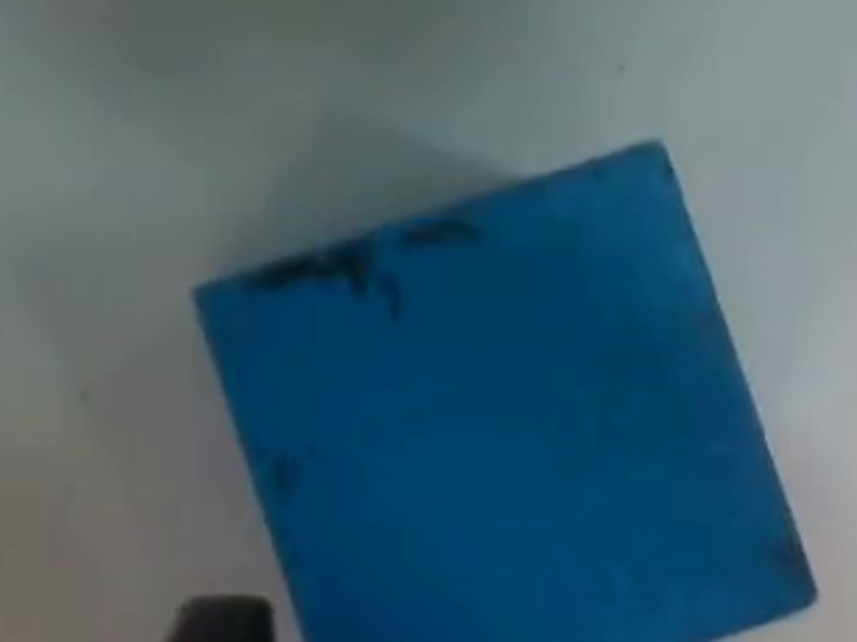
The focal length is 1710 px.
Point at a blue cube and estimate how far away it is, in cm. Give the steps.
Position in the image: (517, 478)
Edge pixels: (271, 529), (740, 372)
Size in the image = sqrt((740 - 271)^2 + (529 - 372)^2) = 495 px
Actual size ≈ 4.8 cm
Distance from the camera = focal length * actual size / size in the image = 1710 * 4.8 / 495 = 16.6 cm
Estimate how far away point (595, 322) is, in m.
0.17
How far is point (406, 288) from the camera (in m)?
0.17
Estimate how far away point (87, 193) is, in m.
0.21
